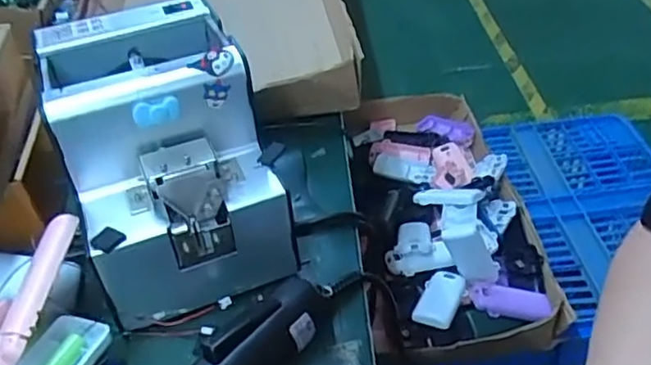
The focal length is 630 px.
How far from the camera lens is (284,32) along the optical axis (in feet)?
4.325

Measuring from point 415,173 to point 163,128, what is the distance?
0.619 metres

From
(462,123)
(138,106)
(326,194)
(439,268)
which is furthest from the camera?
(462,123)

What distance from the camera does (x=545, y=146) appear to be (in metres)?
1.053

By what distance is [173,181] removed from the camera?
14.90 inches

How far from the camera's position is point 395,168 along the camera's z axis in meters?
0.973

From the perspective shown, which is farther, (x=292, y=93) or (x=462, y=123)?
(x=462, y=123)

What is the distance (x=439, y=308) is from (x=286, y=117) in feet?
0.979

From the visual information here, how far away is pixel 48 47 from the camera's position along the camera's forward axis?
421mm

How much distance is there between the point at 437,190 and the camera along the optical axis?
88.8 centimetres

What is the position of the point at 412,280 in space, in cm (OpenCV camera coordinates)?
(11.0, 12.3, 78.6)

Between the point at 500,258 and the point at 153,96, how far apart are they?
1.852 ft

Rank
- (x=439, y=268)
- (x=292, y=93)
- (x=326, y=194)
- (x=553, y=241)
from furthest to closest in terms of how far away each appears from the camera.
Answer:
1. (x=553, y=241)
2. (x=439, y=268)
3. (x=292, y=93)
4. (x=326, y=194)

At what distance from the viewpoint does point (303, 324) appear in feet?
1.236

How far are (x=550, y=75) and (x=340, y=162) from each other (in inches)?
71.33

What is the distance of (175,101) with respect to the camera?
15.23 inches

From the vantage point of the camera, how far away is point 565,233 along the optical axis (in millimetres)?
899

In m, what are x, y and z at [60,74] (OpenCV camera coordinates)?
(-0.183, -0.074, 0.432)

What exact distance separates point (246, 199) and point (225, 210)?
19 millimetres

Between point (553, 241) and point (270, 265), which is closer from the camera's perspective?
point (270, 265)

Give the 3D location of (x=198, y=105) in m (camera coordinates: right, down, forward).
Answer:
(-0.081, -0.049, 0.396)

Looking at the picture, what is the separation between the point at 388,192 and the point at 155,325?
53.2 centimetres
